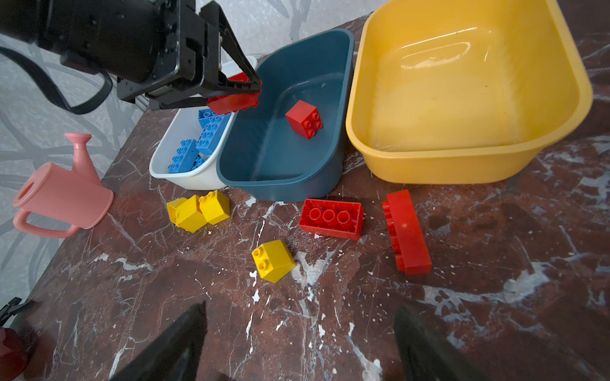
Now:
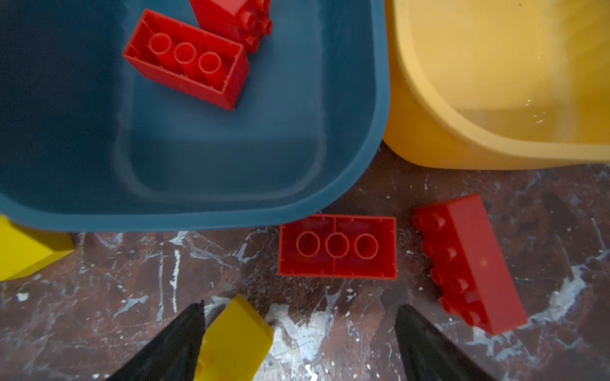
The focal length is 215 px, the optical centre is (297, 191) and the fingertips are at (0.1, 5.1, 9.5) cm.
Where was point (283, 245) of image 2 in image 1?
[304, 214]
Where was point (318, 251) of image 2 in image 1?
[319, 217]
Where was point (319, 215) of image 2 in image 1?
[322, 200]
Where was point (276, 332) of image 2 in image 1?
[297, 266]
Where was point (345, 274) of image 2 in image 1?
[331, 230]
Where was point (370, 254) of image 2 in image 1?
[344, 221]
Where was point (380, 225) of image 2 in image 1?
[352, 207]
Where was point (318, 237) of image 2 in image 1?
[320, 211]
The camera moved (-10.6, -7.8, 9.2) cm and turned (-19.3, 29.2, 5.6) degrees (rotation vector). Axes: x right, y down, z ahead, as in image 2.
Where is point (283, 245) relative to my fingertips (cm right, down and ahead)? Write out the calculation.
Same point in image 1: (304, 214)
Lens distortion: small
Corrected for the turn = (304, 214) rotated by (19.3, -29.2, -5.6) degrees = (182, 142)
Disparity in y = 142 - 245 = -103 px
Pixels from centre = 142 - 191 = -49 px
Depth = (focal length × move down - pixels from centre × move ahead) / disparity = (215 × (-7.8) - (-49) × 9.2) / (-103) = (-1677 - (-450.8)) / (-103) = -1226.2 / (-103) = 11.9 cm
Right of the camera ≈ -0.8 cm
Down from the camera ≈ 2.8 cm
From the fingertips = (right, down, depth) - fingertips = (-0.8, 2.8, 11.9) - (0.1, 5.1, 9.5) = (-0.9, -2.3, 2.4) cm
Between the fingers? no
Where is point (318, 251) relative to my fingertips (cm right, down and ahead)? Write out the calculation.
Same point in image 1: (319, 217)
Lens distortion: small
Corrected for the turn = (319, 217) rotated by (19.3, -29.2, -5.6) degrees = (201, 145)
Disparity in x = 201 - 318 = -117 px
Pixels from centre = 201 - 297 = -96 px
Depth = (focal length × move right - pixels from centre × move ahead) / disparity = (215 × (-10.6) - (-96) × 9.2) / (-117) = (-2279 - (-883.2)) / (-117) = -1395.8 / (-117) = 11.9 cm
Right of the camera ≈ 1.2 cm
Down from the camera ≈ 3.1 cm
From the fingertips = (right, down, depth) - fingertips = (1.2, 3.1, 11.9) - (0.1, 5.1, 9.5) = (1.1, -2.0, 2.4) cm
Between the fingers? no
